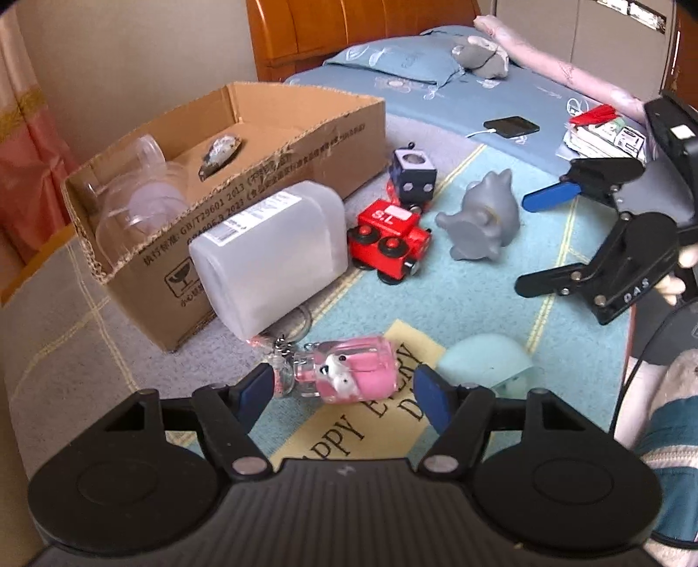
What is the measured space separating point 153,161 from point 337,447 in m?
0.330

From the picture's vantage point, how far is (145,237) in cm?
15.6

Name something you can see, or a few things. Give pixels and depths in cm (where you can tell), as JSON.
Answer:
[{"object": "mat", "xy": [480, 297], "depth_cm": 20.7}, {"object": "red train", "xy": [388, 240], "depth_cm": 20.1}, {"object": "pink bottle", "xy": [349, 371], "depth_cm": 14.9}, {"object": "dark train car", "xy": [412, 179], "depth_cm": 22.4}, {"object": "white jug", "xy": [271, 253], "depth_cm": 15.4}, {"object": "box", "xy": [279, 144]}]

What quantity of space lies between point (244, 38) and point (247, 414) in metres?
1.251

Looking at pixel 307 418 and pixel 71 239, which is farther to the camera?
pixel 71 239

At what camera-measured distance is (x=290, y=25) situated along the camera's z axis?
2.563 feet

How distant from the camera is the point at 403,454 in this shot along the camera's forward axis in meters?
0.150

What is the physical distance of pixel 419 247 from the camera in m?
0.205

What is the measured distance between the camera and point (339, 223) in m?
0.180

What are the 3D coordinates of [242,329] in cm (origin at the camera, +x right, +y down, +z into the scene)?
(-5.4, 1.9, 16.4)

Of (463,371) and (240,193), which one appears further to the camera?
(240,193)

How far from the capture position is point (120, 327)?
0.203 metres

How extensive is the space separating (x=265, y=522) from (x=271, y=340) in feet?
0.494

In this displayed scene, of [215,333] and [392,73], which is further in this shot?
[392,73]

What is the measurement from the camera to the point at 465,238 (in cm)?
20.6

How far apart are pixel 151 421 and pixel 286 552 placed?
55 mm

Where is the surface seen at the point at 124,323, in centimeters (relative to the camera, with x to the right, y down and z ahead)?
(-16.7, 2.3, 20.5)

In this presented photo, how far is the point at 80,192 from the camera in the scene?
0.835 feet
